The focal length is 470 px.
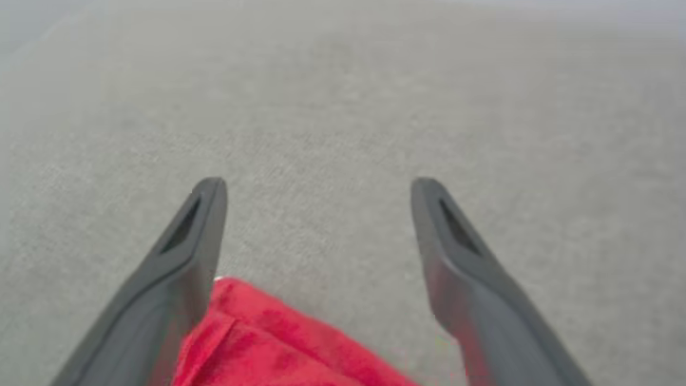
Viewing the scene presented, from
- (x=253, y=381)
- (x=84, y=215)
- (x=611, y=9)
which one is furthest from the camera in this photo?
(x=611, y=9)

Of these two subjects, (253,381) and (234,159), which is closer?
(253,381)

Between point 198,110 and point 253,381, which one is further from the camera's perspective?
point 198,110

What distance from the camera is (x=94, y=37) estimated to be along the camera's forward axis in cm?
48.9

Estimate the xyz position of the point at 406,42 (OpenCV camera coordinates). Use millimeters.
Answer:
(53, -126, 390)

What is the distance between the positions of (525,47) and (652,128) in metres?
0.114

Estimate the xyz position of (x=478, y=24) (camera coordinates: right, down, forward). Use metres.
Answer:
(0.115, -0.144, 0.399)

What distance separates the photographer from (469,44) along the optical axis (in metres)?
0.377

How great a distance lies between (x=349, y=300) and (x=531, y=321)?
0.183 m

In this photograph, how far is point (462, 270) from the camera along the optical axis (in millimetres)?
84

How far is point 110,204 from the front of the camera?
32.4cm

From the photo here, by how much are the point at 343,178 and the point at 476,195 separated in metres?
0.082

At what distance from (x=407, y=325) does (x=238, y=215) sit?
0.126 m

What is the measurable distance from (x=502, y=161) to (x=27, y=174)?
36.3 cm

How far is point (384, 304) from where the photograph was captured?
248 mm

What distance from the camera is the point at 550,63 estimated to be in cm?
35.0

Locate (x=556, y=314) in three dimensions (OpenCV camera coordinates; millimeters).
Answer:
(101, 57, 232)

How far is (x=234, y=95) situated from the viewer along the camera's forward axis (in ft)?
1.226

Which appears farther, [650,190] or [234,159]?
[234,159]

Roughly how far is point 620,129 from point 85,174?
0.376m

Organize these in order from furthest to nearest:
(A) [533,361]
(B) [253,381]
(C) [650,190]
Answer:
(C) [650,190] → (B) [253,381] → (A) [533,361]

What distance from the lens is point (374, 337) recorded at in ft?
0.784

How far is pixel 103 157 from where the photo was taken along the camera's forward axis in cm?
35.6
